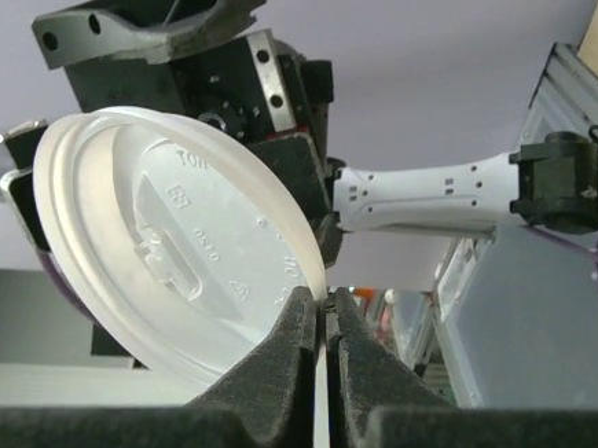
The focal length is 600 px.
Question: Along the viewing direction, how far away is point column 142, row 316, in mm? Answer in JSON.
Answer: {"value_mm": 186}

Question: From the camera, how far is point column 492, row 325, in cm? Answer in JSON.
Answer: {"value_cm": 91.9}

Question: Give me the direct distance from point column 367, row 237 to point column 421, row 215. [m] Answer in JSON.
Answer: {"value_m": 0.520}

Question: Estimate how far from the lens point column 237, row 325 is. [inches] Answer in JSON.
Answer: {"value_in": 7.2}

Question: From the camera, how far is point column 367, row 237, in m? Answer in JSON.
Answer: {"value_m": 1.134}

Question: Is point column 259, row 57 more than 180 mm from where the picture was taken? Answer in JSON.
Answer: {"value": true}

